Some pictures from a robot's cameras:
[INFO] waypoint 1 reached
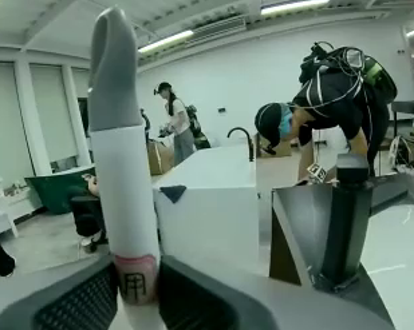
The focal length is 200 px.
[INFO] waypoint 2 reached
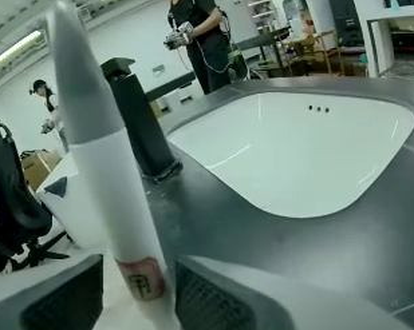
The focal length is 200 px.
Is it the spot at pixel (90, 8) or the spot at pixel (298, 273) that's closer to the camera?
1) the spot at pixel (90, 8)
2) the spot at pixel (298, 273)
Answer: 2
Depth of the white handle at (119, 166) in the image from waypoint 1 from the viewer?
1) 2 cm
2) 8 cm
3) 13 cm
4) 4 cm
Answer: 2
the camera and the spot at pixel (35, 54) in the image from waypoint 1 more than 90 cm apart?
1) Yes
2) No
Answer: 1
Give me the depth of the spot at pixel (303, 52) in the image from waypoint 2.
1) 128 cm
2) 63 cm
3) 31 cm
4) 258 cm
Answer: 4
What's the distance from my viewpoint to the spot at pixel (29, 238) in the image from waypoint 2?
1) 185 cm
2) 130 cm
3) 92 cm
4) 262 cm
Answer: 3
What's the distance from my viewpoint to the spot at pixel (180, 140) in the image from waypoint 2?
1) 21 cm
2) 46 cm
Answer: 2
